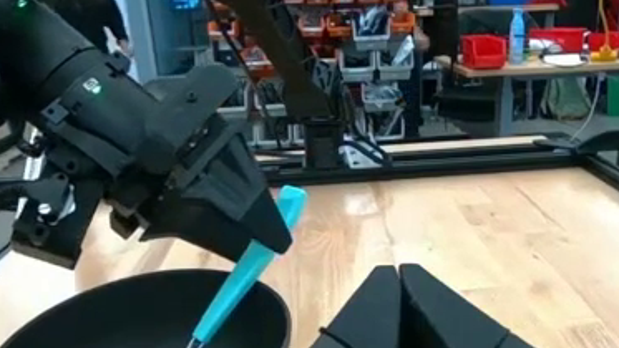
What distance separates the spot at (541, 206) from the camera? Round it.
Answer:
I'd estimate 0.6 meters.
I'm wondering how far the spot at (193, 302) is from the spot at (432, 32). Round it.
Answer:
Estimated: 2.8 meters.
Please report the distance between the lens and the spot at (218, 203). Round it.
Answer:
It's roughly 0.3 meters from the lens.
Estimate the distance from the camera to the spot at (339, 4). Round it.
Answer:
2.6 meters, roughly.
